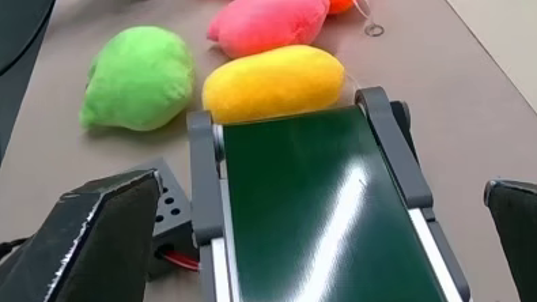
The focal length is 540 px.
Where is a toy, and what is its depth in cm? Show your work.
Pixel: (140, 75)
Edge pixels: (88, 75), (193, 80)
Span in the image = √((193 − 88)² + (80 − 75)²) = 105 px
True span ≈ 7.9 cm
Distance from the camera = focal length × true span / span in the image = 540 × 7.9 / 105 = 40.6 cm
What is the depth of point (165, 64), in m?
0.381
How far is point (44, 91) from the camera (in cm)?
43.8
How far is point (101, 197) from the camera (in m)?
0.077
